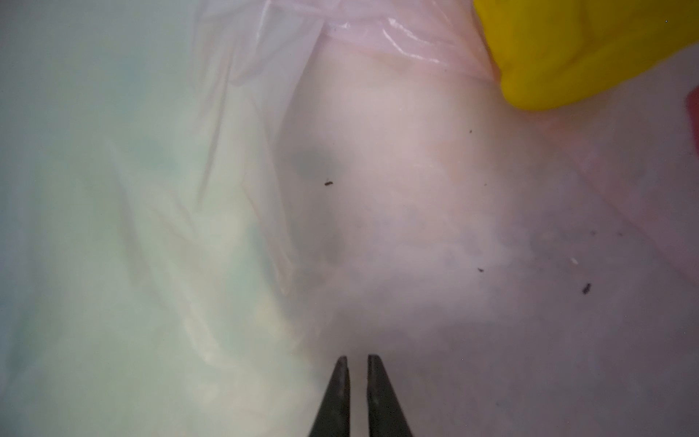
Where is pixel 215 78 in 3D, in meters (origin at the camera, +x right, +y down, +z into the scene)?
(-0.075, -0.075, 0.131)

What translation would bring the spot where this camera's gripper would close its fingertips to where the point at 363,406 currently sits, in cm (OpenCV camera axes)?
(0.5, 2.4, 1.6)

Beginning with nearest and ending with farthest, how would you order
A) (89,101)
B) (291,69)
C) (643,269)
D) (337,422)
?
(337,422)
(643,269)
(291,69)
(89,101)

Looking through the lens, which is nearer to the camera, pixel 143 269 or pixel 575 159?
pixel 575 159

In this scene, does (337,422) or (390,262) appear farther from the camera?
(390,262)

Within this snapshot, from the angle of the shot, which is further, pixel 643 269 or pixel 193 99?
pixel 193 99

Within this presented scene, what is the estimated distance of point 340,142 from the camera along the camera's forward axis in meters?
0.116

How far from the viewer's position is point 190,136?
0.435ft

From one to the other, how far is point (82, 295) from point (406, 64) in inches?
8.36

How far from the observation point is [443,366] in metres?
0.105

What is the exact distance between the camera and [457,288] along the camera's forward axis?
105 mm

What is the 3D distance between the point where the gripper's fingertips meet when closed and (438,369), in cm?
3.9

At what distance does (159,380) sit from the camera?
0.131 meters

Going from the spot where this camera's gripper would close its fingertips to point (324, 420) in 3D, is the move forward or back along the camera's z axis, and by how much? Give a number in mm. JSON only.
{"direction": "back", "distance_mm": 30}

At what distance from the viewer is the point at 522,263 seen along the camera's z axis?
10.1cm

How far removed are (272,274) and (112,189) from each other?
0.360ft

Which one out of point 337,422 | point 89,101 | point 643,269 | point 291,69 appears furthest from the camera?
point 89,101

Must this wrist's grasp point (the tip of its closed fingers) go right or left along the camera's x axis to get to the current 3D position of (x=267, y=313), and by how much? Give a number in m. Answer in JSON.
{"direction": "left", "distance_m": 0.042}

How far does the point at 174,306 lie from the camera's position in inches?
5.14

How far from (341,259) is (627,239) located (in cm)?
11.4

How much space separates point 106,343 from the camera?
138 mm

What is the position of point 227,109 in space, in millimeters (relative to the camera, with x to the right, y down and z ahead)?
(-67, -59, 129)

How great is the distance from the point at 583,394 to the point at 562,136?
0.316ft

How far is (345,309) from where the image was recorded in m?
0.114

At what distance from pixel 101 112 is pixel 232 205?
0.103m

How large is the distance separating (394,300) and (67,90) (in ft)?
0.735

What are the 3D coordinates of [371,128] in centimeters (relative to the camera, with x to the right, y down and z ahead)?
(0.8, -4.3, 11.4)
